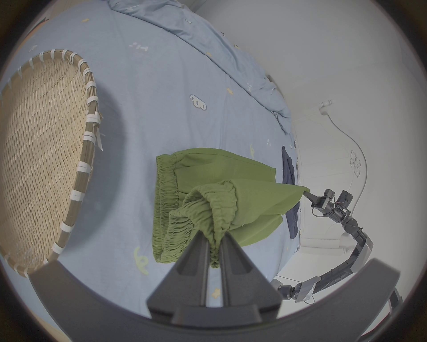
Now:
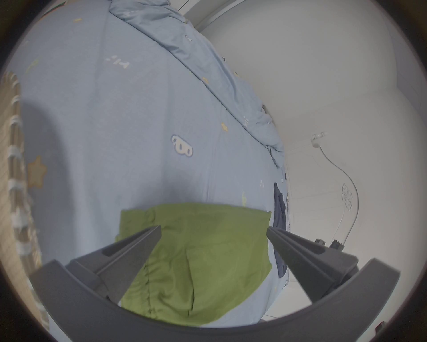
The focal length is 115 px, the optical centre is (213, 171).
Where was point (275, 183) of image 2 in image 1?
[283, 146]
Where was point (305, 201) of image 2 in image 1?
[314, 167]
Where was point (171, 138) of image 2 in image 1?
[189, 96]
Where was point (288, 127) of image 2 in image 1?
[296, 96]
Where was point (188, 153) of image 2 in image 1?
[203, 108]
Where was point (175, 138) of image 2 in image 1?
[193, 97]
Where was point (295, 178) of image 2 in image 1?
[304, 145]
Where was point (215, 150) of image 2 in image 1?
[223, 107]
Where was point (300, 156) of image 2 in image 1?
[309, 124]
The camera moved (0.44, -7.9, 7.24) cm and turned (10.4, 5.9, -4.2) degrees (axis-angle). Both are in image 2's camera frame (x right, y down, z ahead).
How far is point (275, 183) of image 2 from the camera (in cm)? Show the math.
In image 1: (283, 146)
Lens distortion: too large to triangulate
Estimated depth ≈ 68.4 cm
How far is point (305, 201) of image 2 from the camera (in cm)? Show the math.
In image 1: (314, 167)
Lens distortion: too large to triangulate
Estimated depth ≈ 84.7 cm
